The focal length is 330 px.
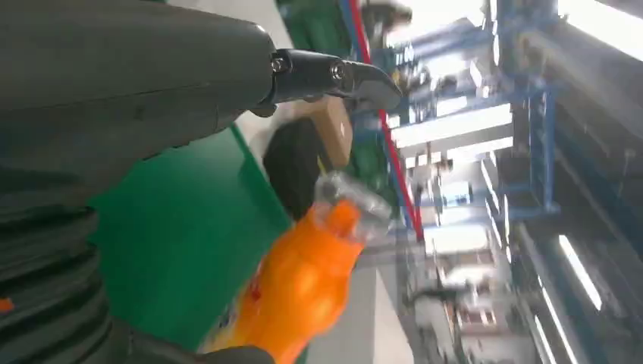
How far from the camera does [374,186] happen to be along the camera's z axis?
3.199 metres

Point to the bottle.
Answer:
(303, 288)

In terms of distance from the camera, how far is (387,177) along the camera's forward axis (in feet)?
10.328

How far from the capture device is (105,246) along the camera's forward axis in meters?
0.397
